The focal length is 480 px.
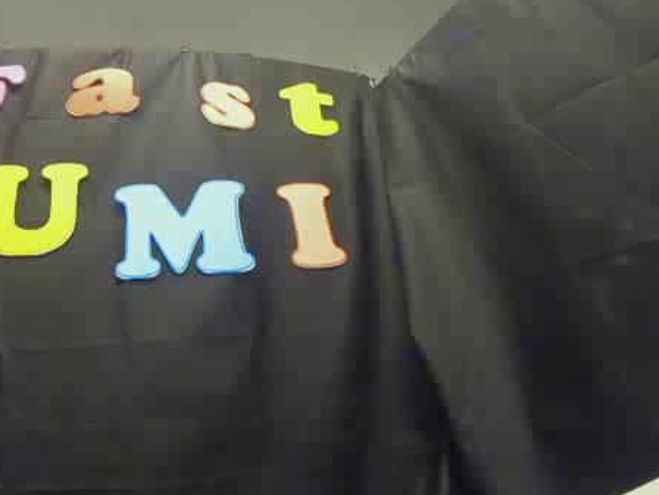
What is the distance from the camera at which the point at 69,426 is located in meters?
0.921

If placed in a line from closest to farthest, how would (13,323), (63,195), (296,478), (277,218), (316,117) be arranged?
(13,323)
(296,478)
(63,195)
(277,218)
(316,117)

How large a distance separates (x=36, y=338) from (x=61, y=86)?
1066 mm

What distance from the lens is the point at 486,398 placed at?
1.032 m

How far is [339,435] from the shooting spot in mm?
1209

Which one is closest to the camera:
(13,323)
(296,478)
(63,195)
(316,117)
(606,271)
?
(606,271)

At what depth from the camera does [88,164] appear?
132.5cm

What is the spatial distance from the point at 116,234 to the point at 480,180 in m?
0.990

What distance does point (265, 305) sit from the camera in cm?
129.4

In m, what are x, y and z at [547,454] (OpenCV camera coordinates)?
(0.483, 0.442, 0.844)

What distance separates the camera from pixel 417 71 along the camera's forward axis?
5.248 ft

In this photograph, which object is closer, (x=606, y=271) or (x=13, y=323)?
(x=606, y=271)

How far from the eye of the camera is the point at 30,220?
114.7 cm

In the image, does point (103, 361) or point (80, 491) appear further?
point (103, 361)

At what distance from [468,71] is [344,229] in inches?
27.64

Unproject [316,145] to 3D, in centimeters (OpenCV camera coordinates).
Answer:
(-2.8, -41.5, 167.8)

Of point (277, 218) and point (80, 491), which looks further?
point (277, 218)

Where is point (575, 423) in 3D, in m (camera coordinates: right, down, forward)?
(0.517, 0.353, 0.817)

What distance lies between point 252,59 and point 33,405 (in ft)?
5.470

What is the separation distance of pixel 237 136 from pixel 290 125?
216 millimetres

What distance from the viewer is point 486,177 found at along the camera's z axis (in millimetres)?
1226

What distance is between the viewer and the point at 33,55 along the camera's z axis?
147.8 centimetres

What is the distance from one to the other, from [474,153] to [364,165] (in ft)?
1.615
